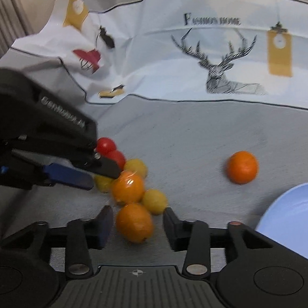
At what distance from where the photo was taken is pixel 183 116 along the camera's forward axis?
331 mm

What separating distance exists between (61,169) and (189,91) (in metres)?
0.293

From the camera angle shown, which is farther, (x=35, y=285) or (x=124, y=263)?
(x=124, y=263)

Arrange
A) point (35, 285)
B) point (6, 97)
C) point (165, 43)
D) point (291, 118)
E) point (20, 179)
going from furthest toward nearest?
point (165, 43)
point (291, 118)
point (20, 179)
point (6, 97)
point (35, 285)

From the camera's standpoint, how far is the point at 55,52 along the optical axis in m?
0.307

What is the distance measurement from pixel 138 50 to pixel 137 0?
131 millimetres

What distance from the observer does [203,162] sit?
262 mm

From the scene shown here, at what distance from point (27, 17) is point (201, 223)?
1.029 m

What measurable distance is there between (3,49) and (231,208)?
0.904m

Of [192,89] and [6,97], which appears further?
[192,89]

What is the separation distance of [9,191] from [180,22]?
472mm

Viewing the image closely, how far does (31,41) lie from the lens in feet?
0.982

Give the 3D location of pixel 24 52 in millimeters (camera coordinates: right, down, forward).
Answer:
(-243, -200, 289)

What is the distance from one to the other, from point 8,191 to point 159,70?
0.401 m

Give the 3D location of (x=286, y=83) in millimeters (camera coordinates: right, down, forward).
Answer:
(294, -156, 352)

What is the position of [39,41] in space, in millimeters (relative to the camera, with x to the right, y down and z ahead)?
(-219, -229, 303)

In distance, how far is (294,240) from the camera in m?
0.161

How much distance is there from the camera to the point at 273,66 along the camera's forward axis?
0.375m

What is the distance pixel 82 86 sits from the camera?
1.231ft

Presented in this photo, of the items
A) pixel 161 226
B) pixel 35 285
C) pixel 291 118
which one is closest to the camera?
pixel 35 285

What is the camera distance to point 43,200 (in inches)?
9.92

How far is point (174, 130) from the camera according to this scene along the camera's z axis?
0.311 metres
